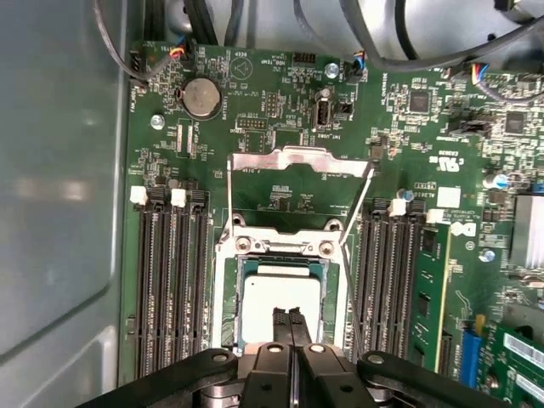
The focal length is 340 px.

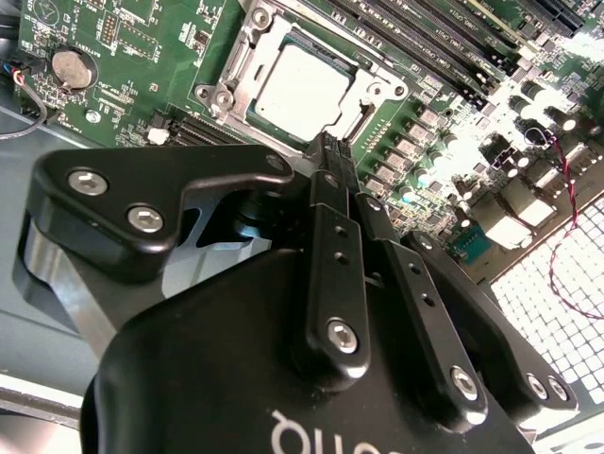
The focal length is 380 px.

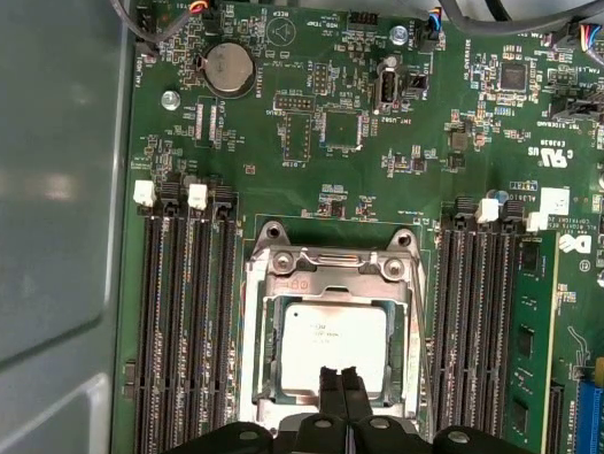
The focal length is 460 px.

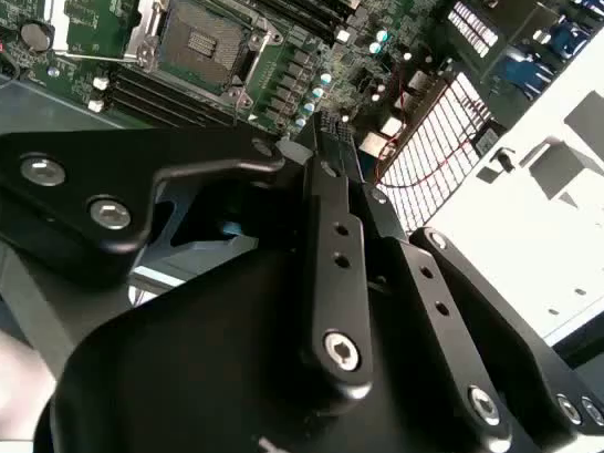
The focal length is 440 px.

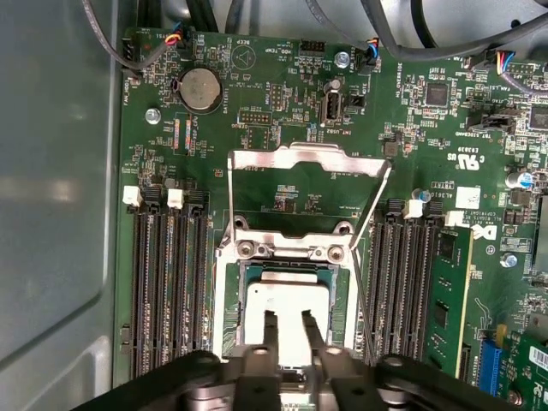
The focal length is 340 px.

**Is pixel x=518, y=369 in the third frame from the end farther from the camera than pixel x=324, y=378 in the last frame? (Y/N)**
Y

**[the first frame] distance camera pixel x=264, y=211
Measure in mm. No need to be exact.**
194 millimeters

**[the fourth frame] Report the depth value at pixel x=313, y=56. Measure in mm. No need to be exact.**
323 millimeters

